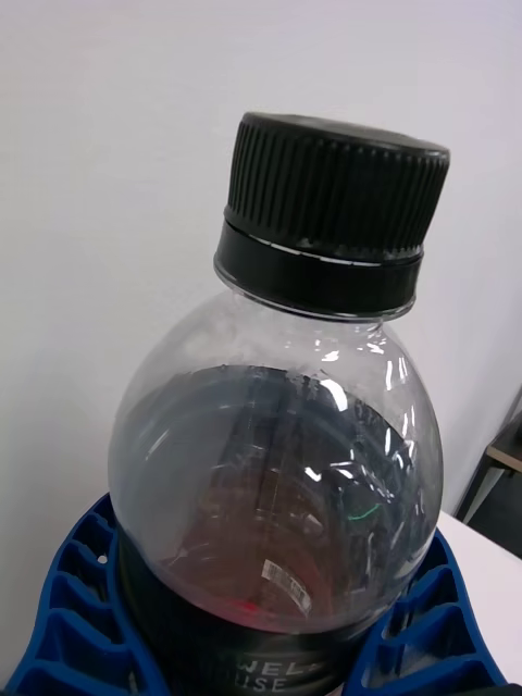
Q1. If you measured straight from point column 481, row 230 to point column 477, row 220 with a ruler, what would you get?
A1. 2.0 centimeters

Q2. How much distance separates the camera from point column 477, row 220?
A2. 43.5 centimeters

Q3. how far point column 505, row 152 from point column 480, row 158
A3. 5.9 centimeters

Q4. Camera-wise, point column 480, row 158 or point column 429, row 86, which is closer?
A4. point column 429, row 86

Q5. Depth of point column 481, row 230 from the viewer?
A5. 45.0 centimeters

Q6. Along the viewing direction, how far away is point column 437, row 309?
A6. 44.7 centimeters

Q7. Let me know whether point column 505, row 152 is farther from the camera than 93 centimeters. Reply YES or NO.
A7. NO

Q8. What is the direct line distance between point column 437, row 309 and point column 429, row 86?
A8. 22.0 centimeters

